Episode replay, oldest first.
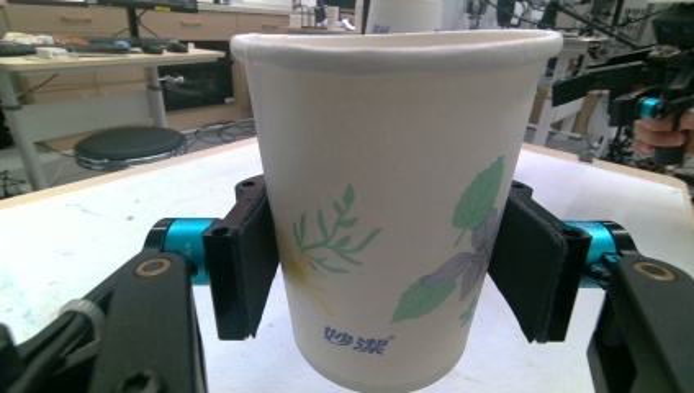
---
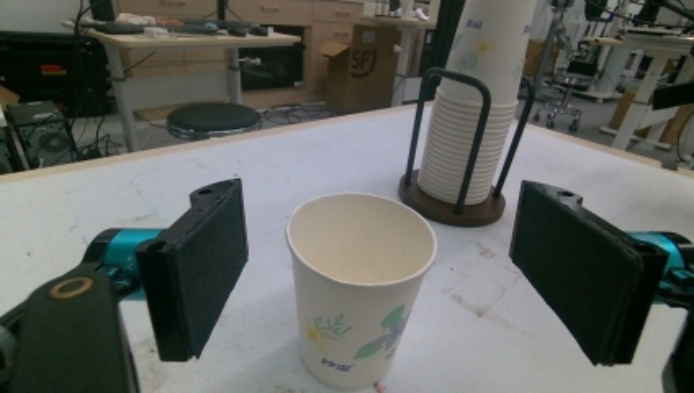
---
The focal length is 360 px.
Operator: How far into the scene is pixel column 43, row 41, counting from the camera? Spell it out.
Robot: One hundred eighty-nine centimetres.
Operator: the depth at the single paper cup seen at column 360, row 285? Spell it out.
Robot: Fourteen centimetres.
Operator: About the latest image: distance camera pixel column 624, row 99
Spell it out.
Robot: Two hundred eighty-six centimetres.
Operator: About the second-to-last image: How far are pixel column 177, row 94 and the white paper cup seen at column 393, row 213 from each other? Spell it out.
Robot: Two hundred seventy-six centimetres.
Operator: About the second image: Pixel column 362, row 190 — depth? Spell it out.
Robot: Thirty-seven centimetres.
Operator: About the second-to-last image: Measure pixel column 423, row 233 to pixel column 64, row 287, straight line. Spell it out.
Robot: Twenty-seven centimetres.
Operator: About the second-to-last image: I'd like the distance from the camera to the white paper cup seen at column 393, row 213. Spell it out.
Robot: Six centimetres.
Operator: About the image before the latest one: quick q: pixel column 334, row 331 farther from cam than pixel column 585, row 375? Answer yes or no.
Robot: No.
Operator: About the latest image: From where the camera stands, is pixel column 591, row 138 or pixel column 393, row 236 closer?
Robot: Pixel column 393, row 236.
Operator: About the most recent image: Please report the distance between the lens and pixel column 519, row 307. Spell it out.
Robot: Twenty-four centimetres.
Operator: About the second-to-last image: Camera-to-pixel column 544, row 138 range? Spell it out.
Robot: Two hundred fifty-nine centimetres.
